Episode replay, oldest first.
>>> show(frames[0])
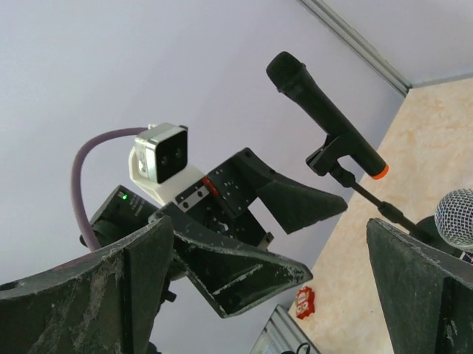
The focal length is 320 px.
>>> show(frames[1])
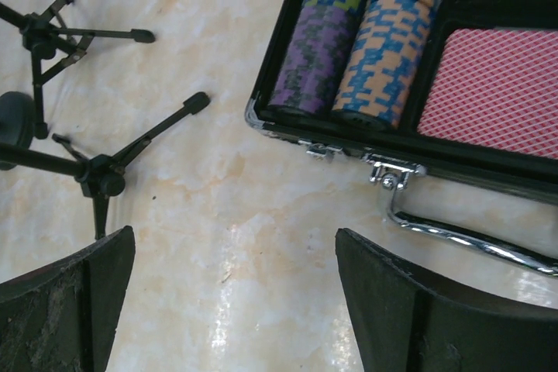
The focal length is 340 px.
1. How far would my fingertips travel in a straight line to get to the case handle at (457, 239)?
That's about 12.8 cm.
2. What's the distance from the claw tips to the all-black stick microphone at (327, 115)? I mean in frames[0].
Around 32.8 cm to the all-black stick microphone at (327, 115).
